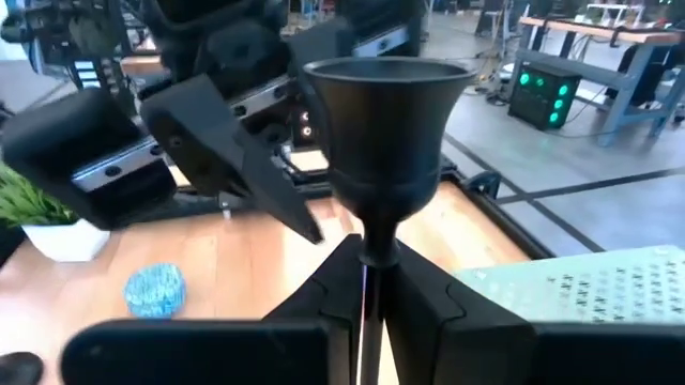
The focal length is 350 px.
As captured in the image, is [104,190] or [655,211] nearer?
[104,190]

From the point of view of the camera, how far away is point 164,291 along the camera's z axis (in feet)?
1.269

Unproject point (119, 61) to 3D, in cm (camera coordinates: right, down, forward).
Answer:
(-102.9, -59.6, 160.0)

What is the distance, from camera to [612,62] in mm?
2910

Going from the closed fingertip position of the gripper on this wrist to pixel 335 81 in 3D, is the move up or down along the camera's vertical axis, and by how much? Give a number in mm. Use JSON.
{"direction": "up", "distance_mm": 41}

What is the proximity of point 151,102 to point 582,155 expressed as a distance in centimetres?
319.3

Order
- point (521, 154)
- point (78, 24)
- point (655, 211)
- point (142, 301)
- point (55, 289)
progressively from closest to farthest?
1. point (142, 301)
2. point (55, 289)
3. point (78, 24)
4. point (655, 211)
5. point (521, 154)

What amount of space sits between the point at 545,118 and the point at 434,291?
3.560 metres

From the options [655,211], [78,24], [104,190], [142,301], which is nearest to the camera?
[104,190]

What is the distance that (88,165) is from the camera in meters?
0.144

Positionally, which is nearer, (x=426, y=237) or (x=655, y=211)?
(x=426, y=237)

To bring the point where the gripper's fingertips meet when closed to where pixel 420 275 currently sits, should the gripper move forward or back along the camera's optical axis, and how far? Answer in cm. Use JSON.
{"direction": "back", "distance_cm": 3.3}

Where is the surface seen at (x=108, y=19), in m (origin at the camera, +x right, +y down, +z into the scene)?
(-1.128, -0.826, 1.672)

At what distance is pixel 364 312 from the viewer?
0.090m

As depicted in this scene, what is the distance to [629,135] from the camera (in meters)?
2.988

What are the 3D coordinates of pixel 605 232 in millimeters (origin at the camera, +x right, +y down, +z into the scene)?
(1439, 233, 1876)

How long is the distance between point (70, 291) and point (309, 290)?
507mm

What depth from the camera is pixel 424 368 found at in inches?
2.65

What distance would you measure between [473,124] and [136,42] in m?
2.709

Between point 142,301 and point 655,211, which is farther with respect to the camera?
point 655,211

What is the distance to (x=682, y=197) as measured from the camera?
216.5cm

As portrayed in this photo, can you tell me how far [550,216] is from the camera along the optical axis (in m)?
1.997

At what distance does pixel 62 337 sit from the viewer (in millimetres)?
378

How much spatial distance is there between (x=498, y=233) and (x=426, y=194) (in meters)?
0.508

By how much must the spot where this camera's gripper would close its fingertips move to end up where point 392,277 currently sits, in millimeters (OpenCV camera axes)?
(2, 3, -24)

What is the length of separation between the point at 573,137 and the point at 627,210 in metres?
1.107

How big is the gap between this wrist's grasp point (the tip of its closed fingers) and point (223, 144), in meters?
0.079
